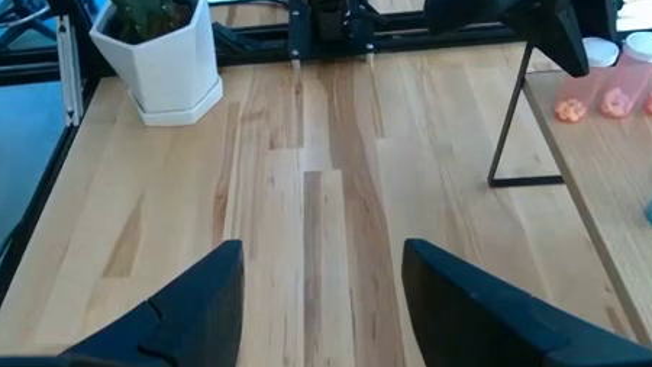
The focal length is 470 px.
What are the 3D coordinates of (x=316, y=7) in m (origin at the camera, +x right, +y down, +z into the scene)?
(-0.014, -0.239, 0.639)

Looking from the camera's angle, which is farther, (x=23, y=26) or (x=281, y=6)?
(x=23, y=26)

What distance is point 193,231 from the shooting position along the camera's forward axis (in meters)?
0.508

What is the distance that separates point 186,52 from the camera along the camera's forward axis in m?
0.541

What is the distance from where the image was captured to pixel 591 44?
1.209 feet

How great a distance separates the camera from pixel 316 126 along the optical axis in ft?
1.982

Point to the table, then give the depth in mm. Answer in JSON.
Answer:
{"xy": [306, 177], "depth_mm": 551}

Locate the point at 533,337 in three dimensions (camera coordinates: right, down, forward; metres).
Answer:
(0.027, 0.020, 0.065)

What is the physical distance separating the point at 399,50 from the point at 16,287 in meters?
0.576

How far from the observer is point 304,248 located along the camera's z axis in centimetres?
49.0

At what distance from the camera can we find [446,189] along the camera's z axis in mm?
531

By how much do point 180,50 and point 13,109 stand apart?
1.851 metres

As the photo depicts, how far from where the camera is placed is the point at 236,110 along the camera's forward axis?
0.633 m

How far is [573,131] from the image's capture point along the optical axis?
1.228 feet

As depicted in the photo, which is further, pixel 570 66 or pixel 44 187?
pixel 44 187

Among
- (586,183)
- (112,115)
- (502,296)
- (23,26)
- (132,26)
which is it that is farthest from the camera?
(23,26)

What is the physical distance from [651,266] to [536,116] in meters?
0.145

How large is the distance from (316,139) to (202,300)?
20.59 inches
